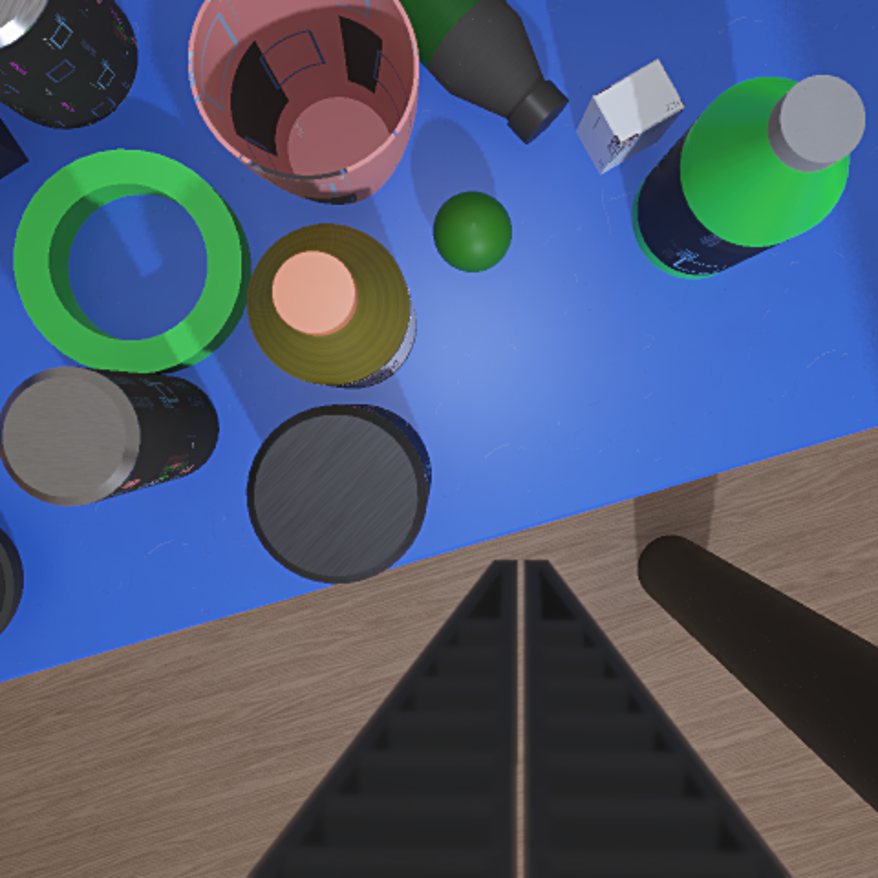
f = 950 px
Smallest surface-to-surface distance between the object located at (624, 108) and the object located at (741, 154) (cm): 1.1
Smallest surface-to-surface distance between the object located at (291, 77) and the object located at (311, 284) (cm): 1.3
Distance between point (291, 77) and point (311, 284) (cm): 15.9
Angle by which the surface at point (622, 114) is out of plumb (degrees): 90
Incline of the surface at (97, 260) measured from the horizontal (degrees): 0
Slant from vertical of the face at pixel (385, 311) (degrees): 36
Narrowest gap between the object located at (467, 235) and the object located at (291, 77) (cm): 2.8
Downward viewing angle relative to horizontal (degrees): 88
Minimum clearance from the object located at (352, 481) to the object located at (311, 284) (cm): 0.8
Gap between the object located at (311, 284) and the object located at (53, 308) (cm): 2.1
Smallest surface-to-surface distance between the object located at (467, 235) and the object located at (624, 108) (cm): 5.5
